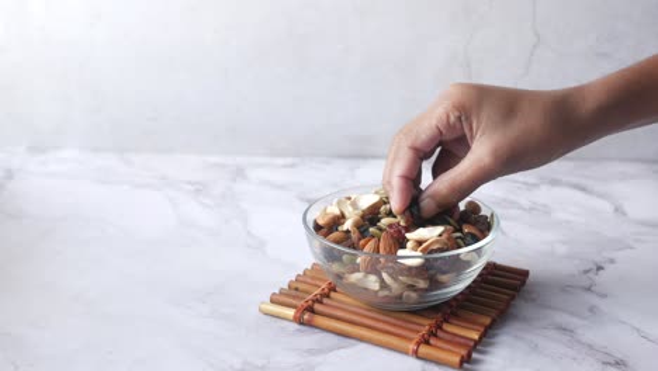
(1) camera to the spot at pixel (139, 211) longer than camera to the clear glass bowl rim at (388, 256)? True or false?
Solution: true
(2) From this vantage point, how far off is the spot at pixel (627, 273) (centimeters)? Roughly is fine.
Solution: 89 cm
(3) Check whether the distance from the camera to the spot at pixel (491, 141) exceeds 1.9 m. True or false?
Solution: false
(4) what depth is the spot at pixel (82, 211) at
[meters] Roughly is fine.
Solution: 1.05 m
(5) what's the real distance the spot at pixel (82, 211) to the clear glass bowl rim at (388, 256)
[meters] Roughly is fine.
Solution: 0.39 m
